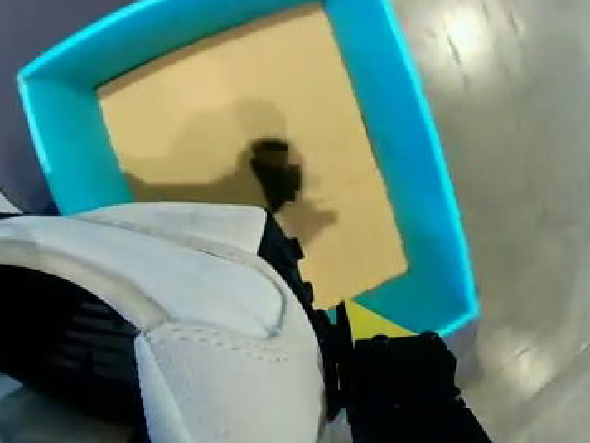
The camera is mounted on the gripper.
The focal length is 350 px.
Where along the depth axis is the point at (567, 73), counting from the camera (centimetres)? Estimated at 129.6 centimetres.
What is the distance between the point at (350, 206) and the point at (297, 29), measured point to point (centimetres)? Close to 21.1 centimetres.
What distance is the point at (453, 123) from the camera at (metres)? It's about 1.271 metres away.
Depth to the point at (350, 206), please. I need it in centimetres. Close to 40.2 centimetres.
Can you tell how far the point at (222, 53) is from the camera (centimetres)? Approximately 33.6 centimetres.
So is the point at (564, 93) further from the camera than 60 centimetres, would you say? yes
